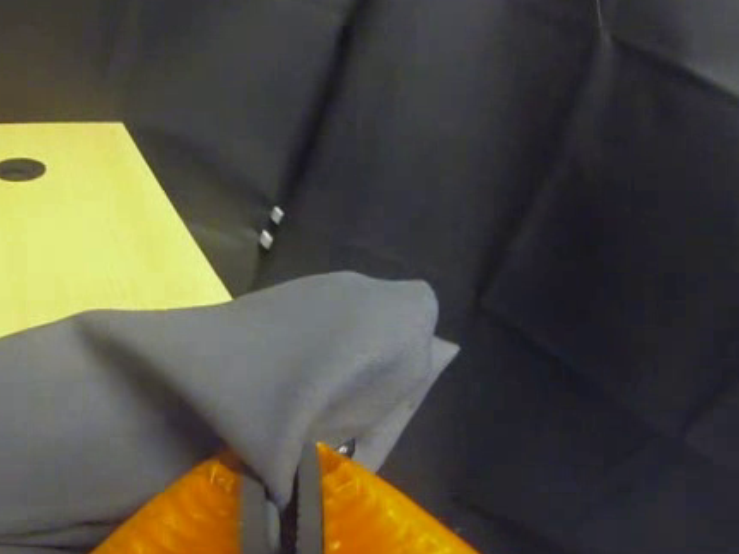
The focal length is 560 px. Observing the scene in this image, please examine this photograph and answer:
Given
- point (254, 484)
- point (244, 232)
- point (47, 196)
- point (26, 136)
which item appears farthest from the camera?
point (244, 232)

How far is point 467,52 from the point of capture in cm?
54.8

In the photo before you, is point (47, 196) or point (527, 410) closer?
point (47, 196)

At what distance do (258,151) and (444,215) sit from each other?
27.5 centimetres

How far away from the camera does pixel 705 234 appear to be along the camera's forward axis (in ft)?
1.466

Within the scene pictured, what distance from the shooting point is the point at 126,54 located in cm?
54.1

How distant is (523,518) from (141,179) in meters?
0.640

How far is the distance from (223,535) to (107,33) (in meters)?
0.610

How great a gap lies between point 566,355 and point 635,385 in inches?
3.37

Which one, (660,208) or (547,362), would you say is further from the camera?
(547,362)

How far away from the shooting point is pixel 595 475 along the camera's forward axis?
55.5 centimetres

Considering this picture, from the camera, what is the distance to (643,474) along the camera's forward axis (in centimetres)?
51.6

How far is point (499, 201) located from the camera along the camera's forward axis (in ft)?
1.883

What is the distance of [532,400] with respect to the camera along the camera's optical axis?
59.2 cm

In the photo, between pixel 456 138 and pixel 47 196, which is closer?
pixel 47 196

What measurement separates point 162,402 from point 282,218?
0.633 metres

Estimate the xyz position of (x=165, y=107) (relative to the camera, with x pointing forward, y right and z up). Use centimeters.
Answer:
(61.0, -24.7, 23.5)

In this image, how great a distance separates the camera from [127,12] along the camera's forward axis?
0.499 meters

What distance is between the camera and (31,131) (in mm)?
519

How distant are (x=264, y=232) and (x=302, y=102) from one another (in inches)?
8.78

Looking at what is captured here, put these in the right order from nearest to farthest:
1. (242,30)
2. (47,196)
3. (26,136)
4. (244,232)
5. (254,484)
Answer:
1. (254,484)
2. (47,196)
3. (26,136)
4. (242,30)
5. (244,232)

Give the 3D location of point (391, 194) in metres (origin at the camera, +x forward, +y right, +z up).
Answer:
(0.647, 0.028, 0.110)

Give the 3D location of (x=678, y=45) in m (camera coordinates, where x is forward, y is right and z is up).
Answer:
(0.420, 0.306, 0.232)
